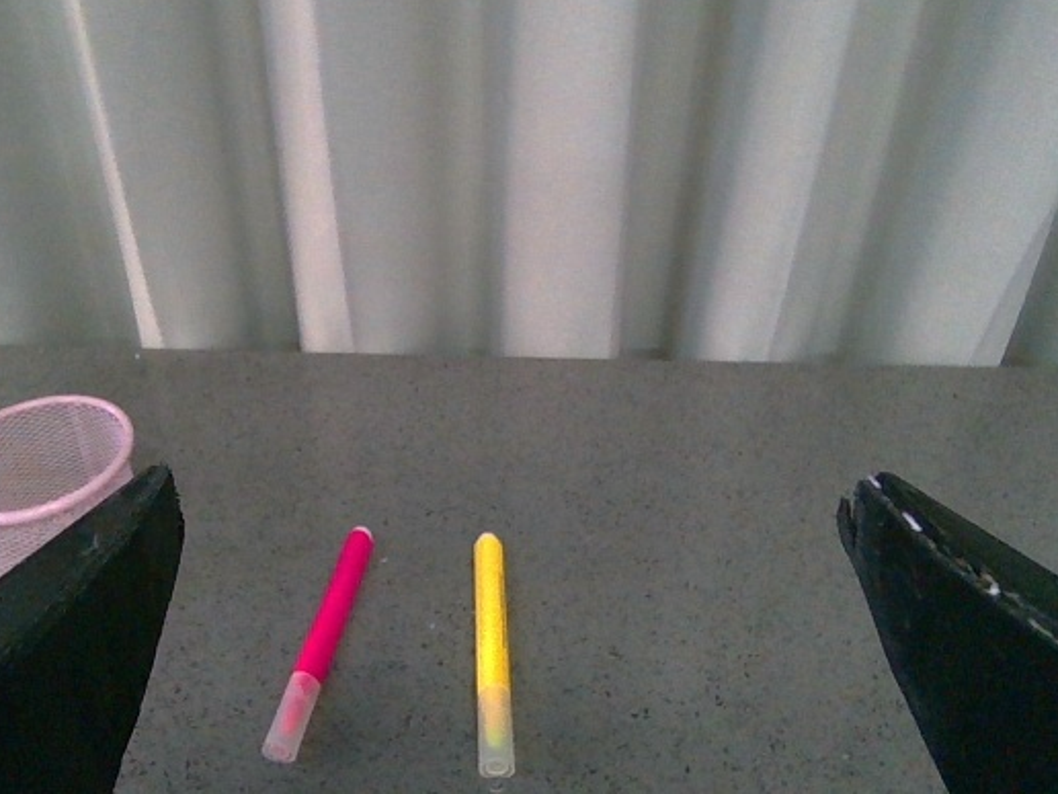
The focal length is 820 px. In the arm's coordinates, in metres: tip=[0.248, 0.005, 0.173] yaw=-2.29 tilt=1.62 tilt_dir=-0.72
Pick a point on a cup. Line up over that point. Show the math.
Cup: at (29, 477)
Where the gripper would land: below the image
Gap right in the image ≈ -0.236 m
Gap up in the image ≈ 0.276 m
Image right, in the arm's axes = (cos(yaw), sin(yaw)) = (cos(-2.29), sin(-2.29)) = (-0.659, -0.752)
Image up, in the arm's axes = (-sin(yaw), cos(yaw)) = (0.752, -0.659)
Move = gap right × image right + gap up × image up = -0.236 × (-0.659, -0.752) + 0.276 × (0.752, -0.659) = (0.363, -0.004) m
Target = tip + move = (0.248, 0.005) + (0.363, -0.004) = (0.611, 0.001) m
Length of the move = √(0.363² + (-0.004)²) = 0.363 m
Already lined up (within 0.02 m)? 0.363 ≥ 0.02, so no
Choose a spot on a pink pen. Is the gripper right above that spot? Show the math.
Pink pen: at (322, 643)
Where the gripper would land: below the image
Gap right in the image ≈ -0.070 m
Gap up in the image ≈ 0.202 m
Image right, in the arm's axes = (cos(yaw), sin(yaw)) = (cos(-2.29), sin(-2.29)) = (-0.659, -0.752)
Image up, in the arm's axes = (-sin(yaw), cos(yaw)) = (0.752, -0.659)
Move = gap right × image right + gap up × image up = -0.070 × (-0.659, -0.752) + 0.202 × (0.752, -0.659) = (0.198, -0.080) m
Target = tip + move = (0.248, 0.005) + (0.198, -0.080) = (0.446, -0.075) m
Length of the move = √(0.198² + (-0.080)²) = 0.214 m
Lined up (within 0.02 m)? 0.214 ≥ 0.02, so no
